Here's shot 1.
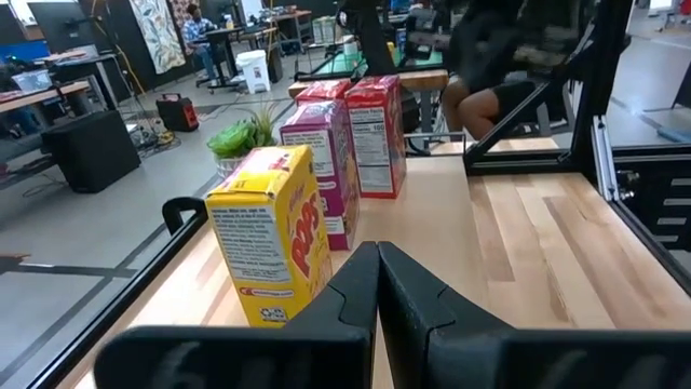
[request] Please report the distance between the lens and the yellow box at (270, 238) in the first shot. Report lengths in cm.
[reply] 18.6 cm.
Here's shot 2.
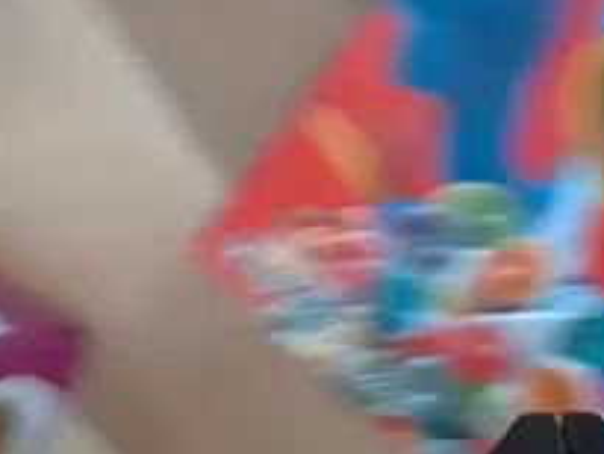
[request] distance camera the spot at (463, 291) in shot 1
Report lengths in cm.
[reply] 26.5 cm.
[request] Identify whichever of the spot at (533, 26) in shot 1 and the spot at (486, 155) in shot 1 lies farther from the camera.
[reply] The spot at (486, 155) in shot 1.
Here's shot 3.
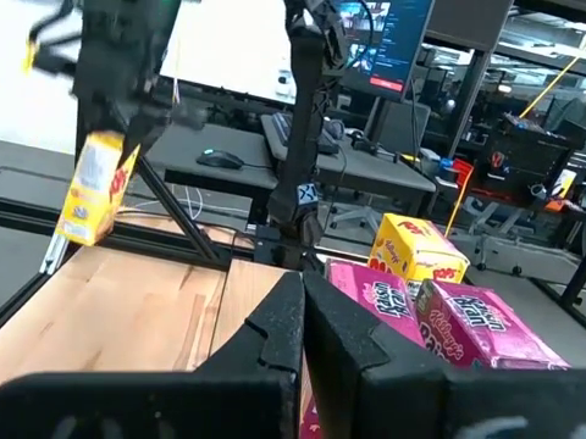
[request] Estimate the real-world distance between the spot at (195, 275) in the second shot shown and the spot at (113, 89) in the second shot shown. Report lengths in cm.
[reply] 3.9 cm.
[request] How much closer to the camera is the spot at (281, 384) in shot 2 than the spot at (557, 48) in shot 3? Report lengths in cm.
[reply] 338.0 cm.
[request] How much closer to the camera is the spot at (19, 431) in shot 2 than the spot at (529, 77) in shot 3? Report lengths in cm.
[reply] 342.8 cm.
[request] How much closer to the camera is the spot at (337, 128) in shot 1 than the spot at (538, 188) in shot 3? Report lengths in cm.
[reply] 201.0 cm.
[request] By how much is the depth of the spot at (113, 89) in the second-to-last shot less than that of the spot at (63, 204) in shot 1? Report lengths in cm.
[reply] 288.6 cm.
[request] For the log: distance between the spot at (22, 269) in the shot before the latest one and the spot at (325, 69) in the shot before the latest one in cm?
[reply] 7.7 cm.
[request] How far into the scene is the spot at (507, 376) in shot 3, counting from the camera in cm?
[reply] 3.7 cm.
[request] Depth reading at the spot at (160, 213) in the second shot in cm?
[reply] 19.2 cm.
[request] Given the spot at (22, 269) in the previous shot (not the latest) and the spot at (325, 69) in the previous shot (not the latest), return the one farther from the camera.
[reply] The spot at (22, 269) in the previous shot (not the latest).
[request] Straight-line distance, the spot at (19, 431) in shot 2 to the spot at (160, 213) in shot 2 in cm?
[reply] 5.0 cm.
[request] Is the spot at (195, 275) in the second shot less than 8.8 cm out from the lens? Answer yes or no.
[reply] No.
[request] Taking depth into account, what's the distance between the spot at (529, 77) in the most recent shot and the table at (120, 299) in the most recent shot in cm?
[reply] 409.5 cm.
